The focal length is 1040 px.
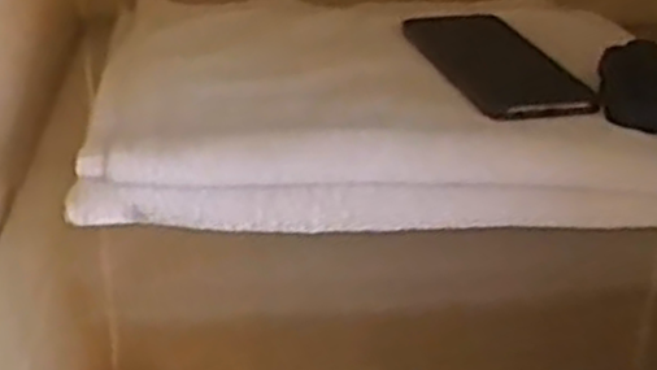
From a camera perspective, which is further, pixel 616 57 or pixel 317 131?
pixel 616 57

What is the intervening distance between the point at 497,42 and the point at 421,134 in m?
0.171

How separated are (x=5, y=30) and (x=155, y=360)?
1.691 feet

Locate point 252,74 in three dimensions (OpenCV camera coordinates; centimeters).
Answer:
(-5.0, -7.2, 67.5)

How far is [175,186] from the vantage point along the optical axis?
0.600 m

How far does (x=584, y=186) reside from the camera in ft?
2.089

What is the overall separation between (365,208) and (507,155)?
0.302 ft

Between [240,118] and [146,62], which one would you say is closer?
[240,118]

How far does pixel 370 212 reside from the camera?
2.039ft

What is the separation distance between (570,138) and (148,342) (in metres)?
0.612

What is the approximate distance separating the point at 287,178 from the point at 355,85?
0.100m

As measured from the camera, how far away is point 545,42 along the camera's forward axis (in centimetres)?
77.7

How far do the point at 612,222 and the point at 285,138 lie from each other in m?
0.209

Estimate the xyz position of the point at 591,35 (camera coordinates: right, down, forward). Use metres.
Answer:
(0.191, -0.108, 0.758)

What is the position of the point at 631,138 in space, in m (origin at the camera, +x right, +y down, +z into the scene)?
(0.189, -0.029, 0.650)

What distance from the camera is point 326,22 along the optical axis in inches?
30.86

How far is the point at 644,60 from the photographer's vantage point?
2.256 feet

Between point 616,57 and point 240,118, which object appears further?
point 616,57

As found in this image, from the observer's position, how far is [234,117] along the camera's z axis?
0.633 metres

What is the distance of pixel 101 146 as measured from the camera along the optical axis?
1.967ft

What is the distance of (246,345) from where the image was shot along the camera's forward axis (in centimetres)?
109.3
